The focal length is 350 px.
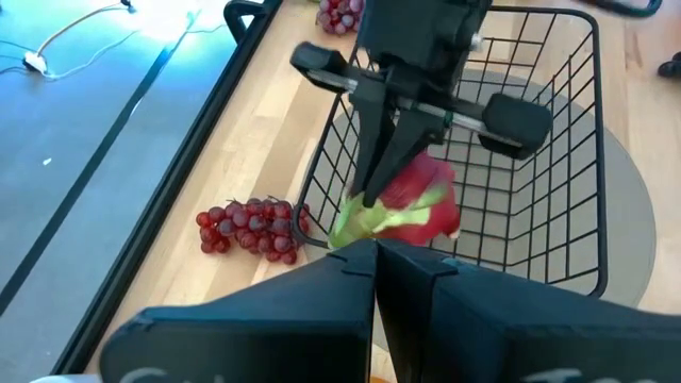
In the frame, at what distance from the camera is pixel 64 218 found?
1.469m

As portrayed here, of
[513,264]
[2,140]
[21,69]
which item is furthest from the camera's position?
[21,69]

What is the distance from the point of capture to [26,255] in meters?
1.408

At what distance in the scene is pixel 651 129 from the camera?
0.397 meters

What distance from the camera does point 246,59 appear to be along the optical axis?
21.76 inches

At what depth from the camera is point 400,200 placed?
276 mm

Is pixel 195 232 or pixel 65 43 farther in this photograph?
pixel 65 43

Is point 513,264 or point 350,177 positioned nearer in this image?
point 513,264

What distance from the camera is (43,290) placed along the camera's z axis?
133.2 cm

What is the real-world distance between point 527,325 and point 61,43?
274.9cm

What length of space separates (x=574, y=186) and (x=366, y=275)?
1.330 ft

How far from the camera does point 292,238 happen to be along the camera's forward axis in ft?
1.265

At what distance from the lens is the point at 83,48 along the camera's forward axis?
1.960 metres

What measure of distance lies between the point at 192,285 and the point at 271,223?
0.123 metres

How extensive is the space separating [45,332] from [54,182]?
0.679m

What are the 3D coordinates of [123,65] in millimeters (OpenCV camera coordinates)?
(-1195, -703, 1856)

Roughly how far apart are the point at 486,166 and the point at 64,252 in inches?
65.64

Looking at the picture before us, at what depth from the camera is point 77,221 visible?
1.453 m

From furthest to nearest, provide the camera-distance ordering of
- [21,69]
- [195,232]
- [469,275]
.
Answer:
[21,69]
[195,232]
[469,275]

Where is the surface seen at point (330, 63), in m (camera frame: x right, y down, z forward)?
(-0.010, -0.099, 0.259)

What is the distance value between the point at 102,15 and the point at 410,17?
2.606m

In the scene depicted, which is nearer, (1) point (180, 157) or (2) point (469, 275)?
(2) point (469, 275)

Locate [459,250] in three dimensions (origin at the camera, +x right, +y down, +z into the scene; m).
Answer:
(0.125, 0.061, 0.371)
